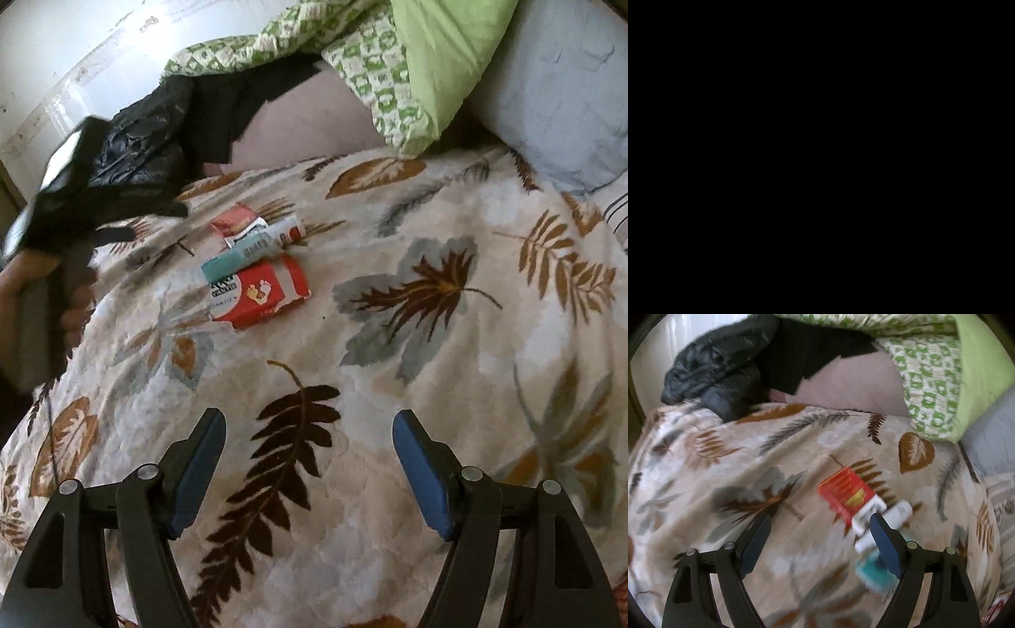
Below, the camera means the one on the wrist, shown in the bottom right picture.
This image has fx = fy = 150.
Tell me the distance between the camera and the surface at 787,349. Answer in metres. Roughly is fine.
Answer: Depth: 0.26 m.
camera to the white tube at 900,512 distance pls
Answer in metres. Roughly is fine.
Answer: Maybe 0.18 m.
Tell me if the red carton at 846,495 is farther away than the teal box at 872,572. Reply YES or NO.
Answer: YES
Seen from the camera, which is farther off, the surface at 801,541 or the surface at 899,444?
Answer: The surface at 899,444 is the more distant one.
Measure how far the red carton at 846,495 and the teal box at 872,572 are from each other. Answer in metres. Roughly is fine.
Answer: That's roughly 0.11 m.
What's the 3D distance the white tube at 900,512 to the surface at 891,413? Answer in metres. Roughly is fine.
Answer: It comes to 0.32 m.
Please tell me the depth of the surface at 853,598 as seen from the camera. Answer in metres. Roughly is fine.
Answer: It's about 0.13 m away.
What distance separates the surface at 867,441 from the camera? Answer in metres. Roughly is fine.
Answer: It's roughly 0.29 m from the lens.
